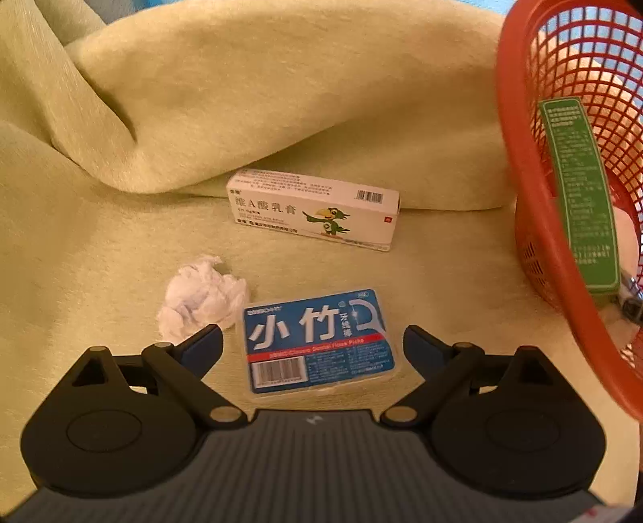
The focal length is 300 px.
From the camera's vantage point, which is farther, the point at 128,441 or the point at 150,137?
the point at 150,137

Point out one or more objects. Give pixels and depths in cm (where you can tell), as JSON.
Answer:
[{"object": "green parrot", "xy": [331, 227], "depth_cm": 19.8}, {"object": "red basket", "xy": [522, 133]}, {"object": "yellow blanket", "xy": [240, 100], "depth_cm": 17.3}, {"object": "crumpled white tissue", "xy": [200, 295], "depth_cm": 17.2}, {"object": "blue dental floss pick box", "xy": [319, 342]}]

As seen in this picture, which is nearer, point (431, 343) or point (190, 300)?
point (431, 343)

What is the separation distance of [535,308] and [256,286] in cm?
19.8

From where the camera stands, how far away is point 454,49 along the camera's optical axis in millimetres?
136

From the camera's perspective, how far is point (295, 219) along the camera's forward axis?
7.91 inches

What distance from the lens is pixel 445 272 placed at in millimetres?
191

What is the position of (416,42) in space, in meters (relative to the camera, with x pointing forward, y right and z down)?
(0.136, 0.060, -0.133)

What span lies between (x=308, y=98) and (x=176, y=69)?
93 millimetres

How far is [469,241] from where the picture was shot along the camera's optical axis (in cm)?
20.4

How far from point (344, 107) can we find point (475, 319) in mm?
160

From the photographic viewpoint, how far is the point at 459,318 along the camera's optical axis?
0.174 m

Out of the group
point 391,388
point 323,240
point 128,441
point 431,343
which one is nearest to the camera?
point 128,441

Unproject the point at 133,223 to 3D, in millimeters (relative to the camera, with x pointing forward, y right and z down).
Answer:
(220, -154, -35)

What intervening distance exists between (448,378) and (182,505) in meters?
0.073

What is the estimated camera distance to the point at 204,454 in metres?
0.047

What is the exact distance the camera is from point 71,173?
18.1 centimetres

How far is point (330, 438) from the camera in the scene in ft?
0.181
